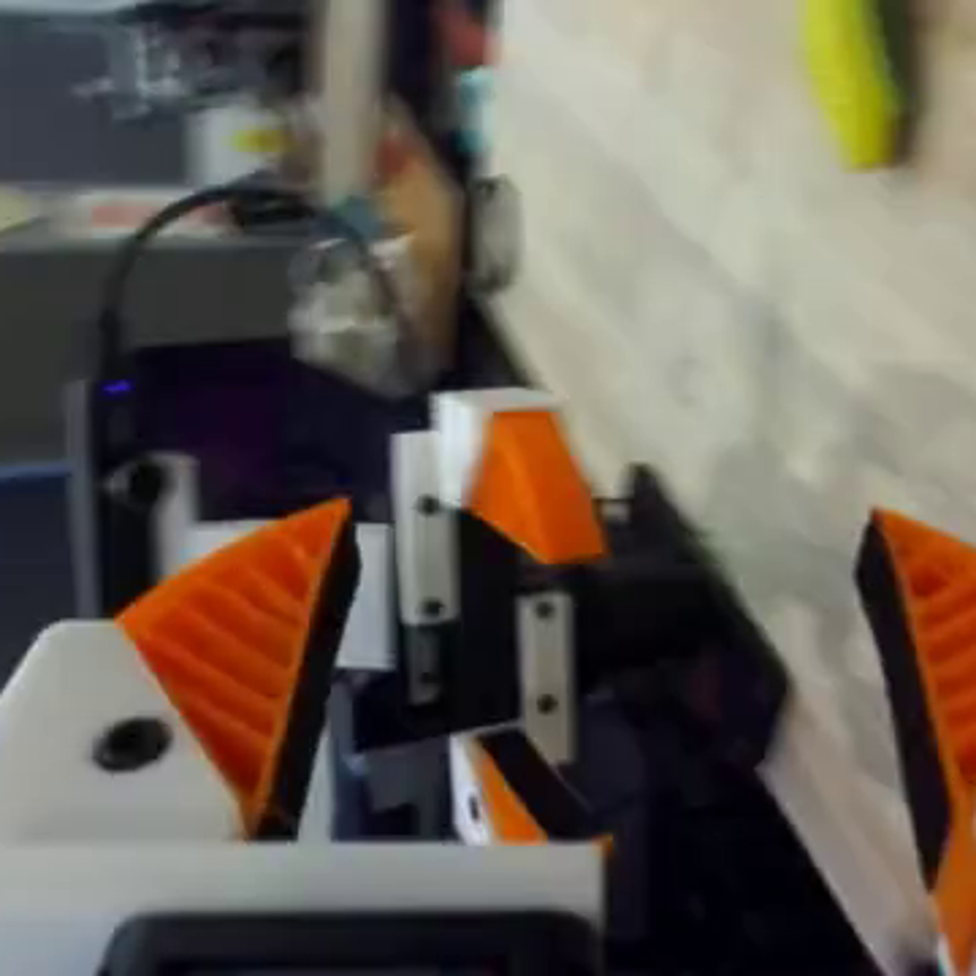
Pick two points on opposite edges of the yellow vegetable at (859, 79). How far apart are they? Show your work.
Real size ≈ 2.8 cm
Opposite edges: (813, 92), (889, 72)
Apparent size = sqrt((889 - 813)^2 + (92 - 72)^2) = 79 px
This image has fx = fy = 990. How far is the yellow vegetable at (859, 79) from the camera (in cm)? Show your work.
Depth = focal length * real size / apparent size = 990 * 2.8 / 79 = 35.1 cm
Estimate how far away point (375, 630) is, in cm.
39.3
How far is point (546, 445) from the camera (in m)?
0.307
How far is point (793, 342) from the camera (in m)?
0.467
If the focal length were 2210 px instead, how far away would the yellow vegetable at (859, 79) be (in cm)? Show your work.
Depth = focal length * real size / apparent size = 2210 * 2.8 / 79 = 78.3 cm
